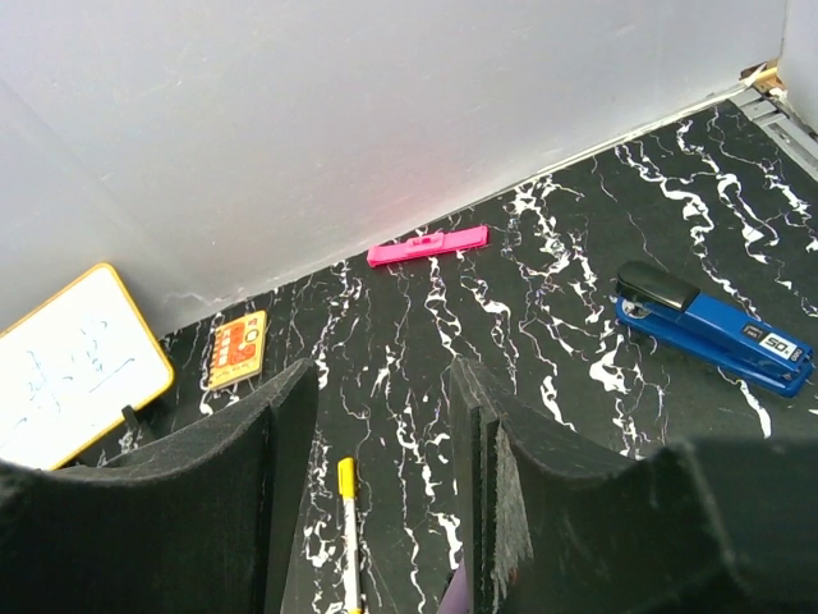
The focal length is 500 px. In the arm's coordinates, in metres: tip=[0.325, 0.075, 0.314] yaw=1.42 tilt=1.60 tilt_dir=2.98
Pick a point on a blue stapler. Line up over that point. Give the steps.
Blue stapler: pixel (657, 303)
Where the gripper would land: (583, 585)
Gap right in the picture: about 0.112 m
Gap up in the picture: about 0.181 m
Picture right, in the arm's axes = (cos(yaw), sin(yaw)) = (cos(1.42), sin(1.42)) = (0.150, 0.989)
Picture up, in the arm's axes = (-sin(yaw), cos(yaw)) = (-0.989, 0.150)
Move = gap right * picture right + gap up * picture up = 0.112 * (0.150, 0.989) + 0.181 * (-0.989, 0.150) = (-0.162, 0.138) m
New position = tip + move = (0.325, 0.075) + (-0.162, 0.138) = (0.163, 0.213) m
Distance to move = sqrt((-0.162)^2 + 0.138^2) = 0.213 m
Lined up already (within 0.02 m)? 0.213 >= 0.02, so no
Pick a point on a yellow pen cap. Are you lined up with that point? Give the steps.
Yellow pen cap: pixel (348, 466)
Where the gripper would land: (583, 585)
Gap right in the picture: about -0.193 m
Gap up in the picture: about 0.123 m
Picture right, in the arm's axes = (cos(yaw), sin(yaw)) = (cos(1.42), sin(1.42)) = (0.150, 0.989)
Picture up, in the arm's axes = (-sin(yaw), cos(yaw)) = (-0.989, 0.150)
Move = gap right * picture right + gap up * picture up = -0.193 * (0.150, 0.989) + 0.123 * (-0.989, 0.150) = (-0.151, -0.172) m
New position = tip + move = (0.325, 0.075) + (-0.151, -0.172) = (0.174, -0.097) m
Distance to move = sqrt((-0.151)^2 + (-0.172)^2) = 0.229 m
Lined up (within 0.02 m)? 0.229 >= 0.02, so no
